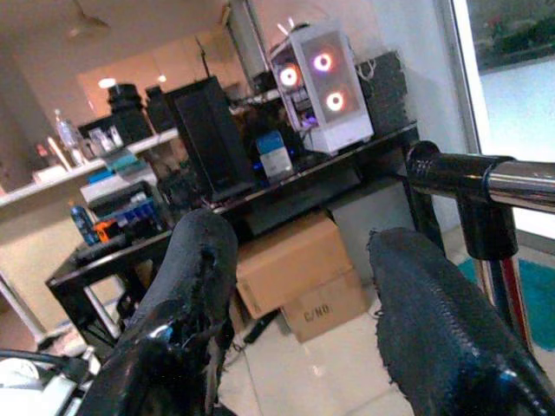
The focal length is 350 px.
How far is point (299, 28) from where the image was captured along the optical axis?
1186 millimetres

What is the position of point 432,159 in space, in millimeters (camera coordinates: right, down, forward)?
(92, -25, 201)

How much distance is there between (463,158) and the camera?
0.183 m

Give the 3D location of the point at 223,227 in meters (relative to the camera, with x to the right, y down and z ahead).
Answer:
(-0.013, 0.006, 0.092)

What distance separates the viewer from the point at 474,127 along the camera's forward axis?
148.9 cm

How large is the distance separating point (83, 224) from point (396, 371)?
1.555m

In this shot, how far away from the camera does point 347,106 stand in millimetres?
1288

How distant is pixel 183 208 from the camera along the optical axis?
4.404 ft

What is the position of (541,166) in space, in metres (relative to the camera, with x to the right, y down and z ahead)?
(0.112, -0.016, 0.145)

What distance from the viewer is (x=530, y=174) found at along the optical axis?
147 mm

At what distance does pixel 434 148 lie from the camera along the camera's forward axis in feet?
0.689

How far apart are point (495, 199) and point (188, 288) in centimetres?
15.7

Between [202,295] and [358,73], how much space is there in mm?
1366

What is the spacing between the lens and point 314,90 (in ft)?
4.054

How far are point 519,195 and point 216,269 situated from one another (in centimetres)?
14.4

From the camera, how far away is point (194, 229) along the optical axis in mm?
87
